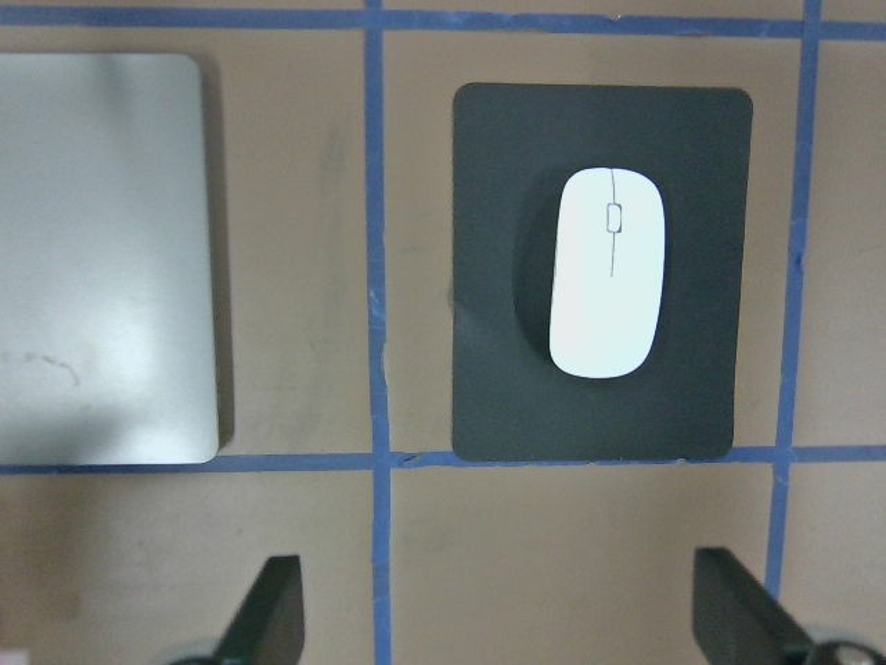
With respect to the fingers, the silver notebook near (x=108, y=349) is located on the left.
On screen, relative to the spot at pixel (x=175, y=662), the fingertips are higher.
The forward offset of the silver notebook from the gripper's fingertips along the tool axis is 19 centimeters.
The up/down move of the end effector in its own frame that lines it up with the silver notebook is 3 centimeters up.
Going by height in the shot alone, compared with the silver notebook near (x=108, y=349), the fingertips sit lower.
